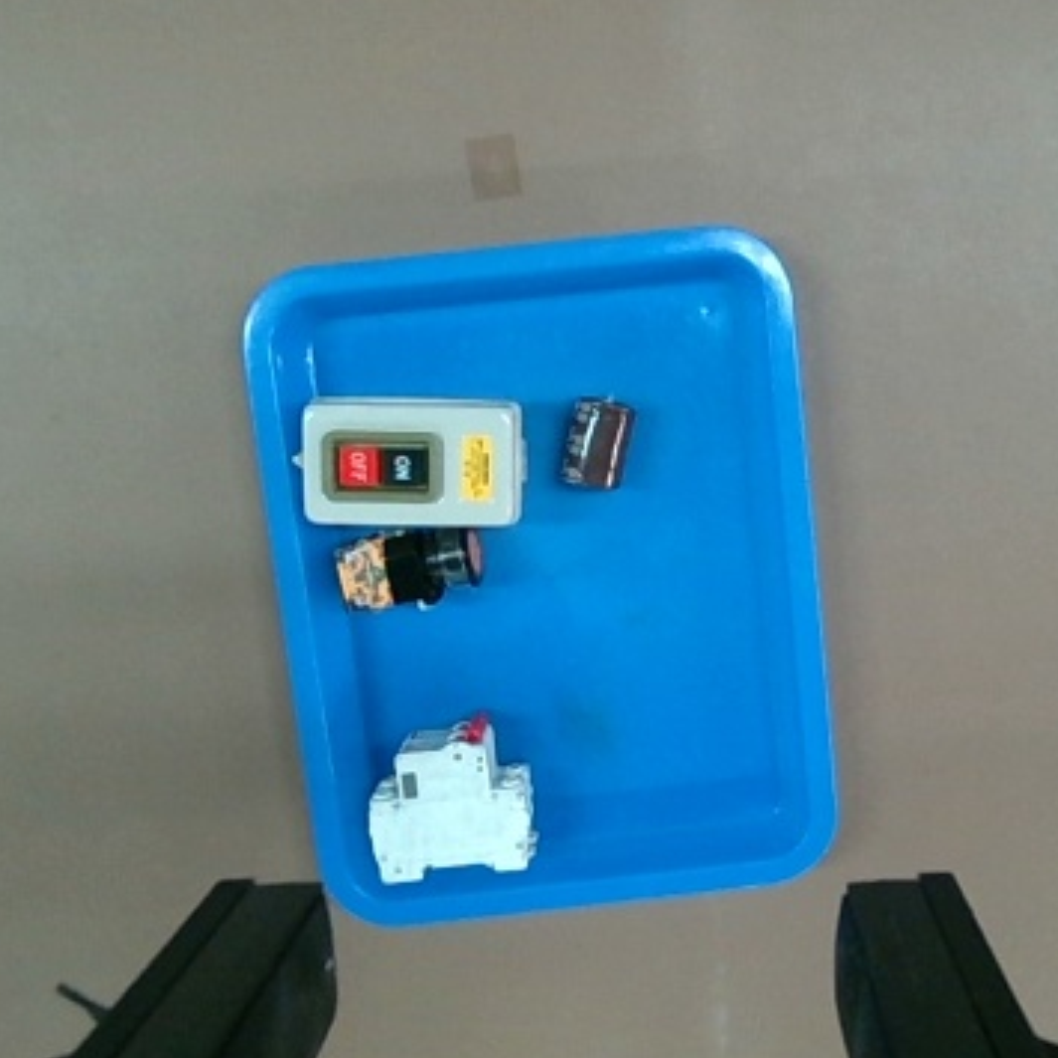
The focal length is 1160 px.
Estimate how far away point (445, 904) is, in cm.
58.5
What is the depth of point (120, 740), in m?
0.601
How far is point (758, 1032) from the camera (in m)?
0.637
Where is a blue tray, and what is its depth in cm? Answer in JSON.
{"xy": [639, 633], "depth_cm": 60.3}
